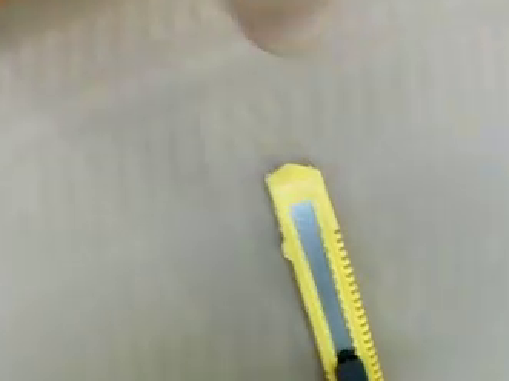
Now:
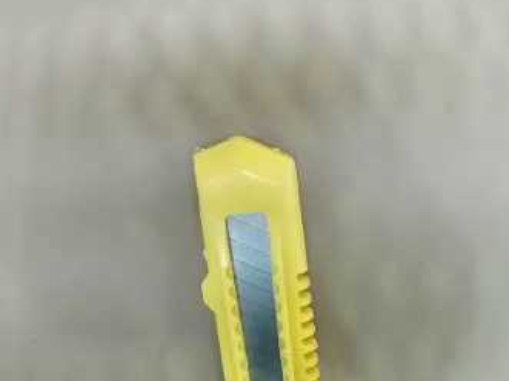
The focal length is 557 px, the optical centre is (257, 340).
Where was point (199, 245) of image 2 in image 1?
[277, 225]
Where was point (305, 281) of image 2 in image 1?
[339, 234]
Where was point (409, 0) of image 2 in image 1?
[364, 69]
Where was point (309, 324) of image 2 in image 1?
[346, 258]
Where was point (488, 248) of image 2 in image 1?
[437, 197]
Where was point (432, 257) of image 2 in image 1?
[406, 208]
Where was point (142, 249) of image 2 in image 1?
[244, 234]
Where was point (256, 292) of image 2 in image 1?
[313, 245]
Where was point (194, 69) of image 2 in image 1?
[256, 130]
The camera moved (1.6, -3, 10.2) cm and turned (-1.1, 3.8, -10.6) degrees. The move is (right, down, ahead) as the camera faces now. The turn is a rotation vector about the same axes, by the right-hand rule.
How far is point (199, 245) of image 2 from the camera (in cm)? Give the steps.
Same point in image 1: (277, 225)
Lens distortion: small
Without the rotation = (277, 225) rotated by (1.1, -3.8, 10.6) degrees = (262, 216)
Shift in x = 262 - 199 = 63 px
Pixels from centre = 262 - 257 = 5 px
Depth = (focal length · move right - pixels from centre · move ahead) / shift = (557 · 1.6 - 5 · 10.2) / 63 = (891.2 - 51) / 63 = 840.2 / 63 = 13.3 cm
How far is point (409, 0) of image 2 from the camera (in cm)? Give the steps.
Same point in image 1: (364, 69)
Lens distortion: too large to triangulate
Depth ≈ 10.8 cm
